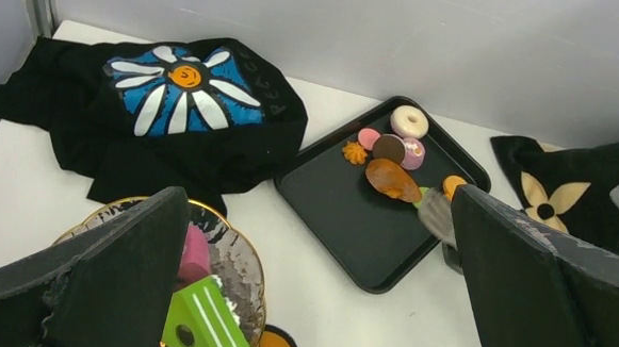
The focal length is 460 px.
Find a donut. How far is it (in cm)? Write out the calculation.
Pixel: (407, 117)
Edges: (390, 119), (428, 124)
Size in pixels = sqrt((428 - 390)^2 + (124 - 119)^2) = 38 px
Actual size ≈ 6.9 cm
Depth = focal length * actual size / size in pixels = 460 * 6.9 / 38 = 83.5 cm
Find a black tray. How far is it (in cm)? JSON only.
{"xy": [367, 227], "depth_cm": 69.6}
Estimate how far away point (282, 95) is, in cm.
72.8
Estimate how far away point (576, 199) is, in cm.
74.7
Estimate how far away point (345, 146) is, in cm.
76.8
